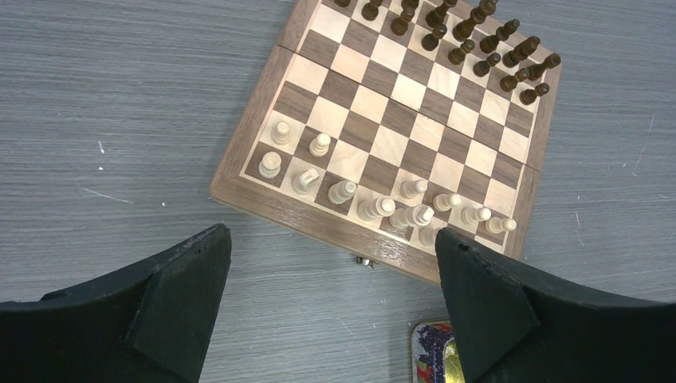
> How far must the jaws travel forward to reach the level of the round-headed pale cream wooden pawn seen at 498,225, in cm? Reply in plain English.
Approx. 9.9 cm.
> In the photo, does the round-headed pale cream wooden pawn seen at 498,225 appear to the left of the hand?
No
> Give the along-axis distance from the fingertip plane to the board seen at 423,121. Report lengths in cm. Reply in plain English.
Estimated 17.9 cm.
